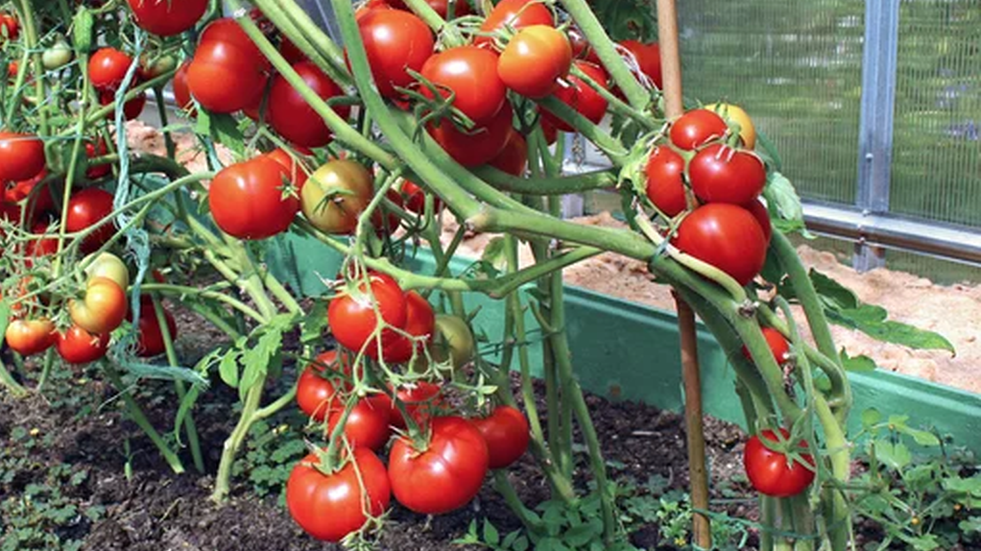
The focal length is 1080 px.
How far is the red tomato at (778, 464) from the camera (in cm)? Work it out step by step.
Endpoints: (743, 463), (813, 463)
Real size ≈ 7.2 cm
Apparent size = 813 − 743 = 70 px
Depth = focal length × real size ÷ apparent size = 1080 × 7.2 ÷ 70 = 111.1 cm
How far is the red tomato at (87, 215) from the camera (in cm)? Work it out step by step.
Endpoints: (92, 186), (92, 251)
Real size ≈ 11.4 cm
Apparent size = 251 − 186 = 65 px
Depth = focal length × real size ÷ apparent size = 1080 × 11.4 ÷ 65 = 189.4 cm
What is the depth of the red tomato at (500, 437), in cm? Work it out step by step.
Endpoints: (495, 407), (515, 462)
Real size ≈ 7.2 cm
Apparent size = √((515 − 495)² + (462 − 407)²) = 59 px
Depth = focal length × real size ÷ apparent size = 1080 × 7.2 ÷ 59 = 131.8 cm
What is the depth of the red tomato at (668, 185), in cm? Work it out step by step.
Endpoints: (664, 144), (668, 217)
Real size ≈ 6.8 cm
Apparent size = √((668 − 664)² + (217 − 144)²) = 73 px
Depth = focal length × real size ÷ apparent size = 1080 × 6.8 ÷ 73 = 100.6 cm
